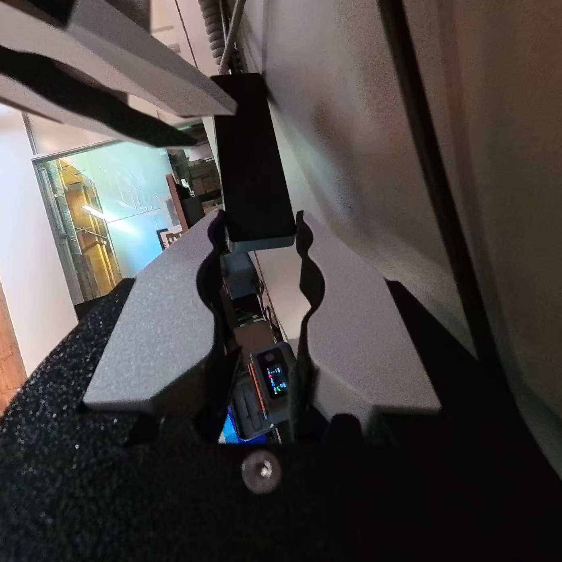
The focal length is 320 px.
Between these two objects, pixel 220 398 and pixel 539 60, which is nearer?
pixel 539 60

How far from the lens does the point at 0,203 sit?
334.1 cm

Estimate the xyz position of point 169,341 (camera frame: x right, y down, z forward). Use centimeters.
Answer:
(-2.6, 1.3, 7.5)

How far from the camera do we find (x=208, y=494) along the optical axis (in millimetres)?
50

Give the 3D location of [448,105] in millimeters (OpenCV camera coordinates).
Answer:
(36, -38, 68)

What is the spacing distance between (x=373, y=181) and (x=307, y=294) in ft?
0.141

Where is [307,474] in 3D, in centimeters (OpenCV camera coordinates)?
(0.4, 2.9, 5.3)

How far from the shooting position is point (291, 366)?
38.6 centimetres

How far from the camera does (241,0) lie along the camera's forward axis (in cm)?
14.4

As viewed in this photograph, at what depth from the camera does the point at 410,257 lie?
0.102m

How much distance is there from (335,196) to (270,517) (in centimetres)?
11.6

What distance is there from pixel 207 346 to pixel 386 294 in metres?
0.050

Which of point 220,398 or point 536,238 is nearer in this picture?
point 536,238

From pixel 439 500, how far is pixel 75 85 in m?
0.190

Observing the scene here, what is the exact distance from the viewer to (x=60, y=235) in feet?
11.662

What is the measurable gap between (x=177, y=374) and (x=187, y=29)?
492 millimetres

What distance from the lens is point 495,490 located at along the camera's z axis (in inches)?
2.28

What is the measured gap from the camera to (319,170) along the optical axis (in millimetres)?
144

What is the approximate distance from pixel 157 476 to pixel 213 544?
0.48 inches

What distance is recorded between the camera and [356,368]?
0.073m
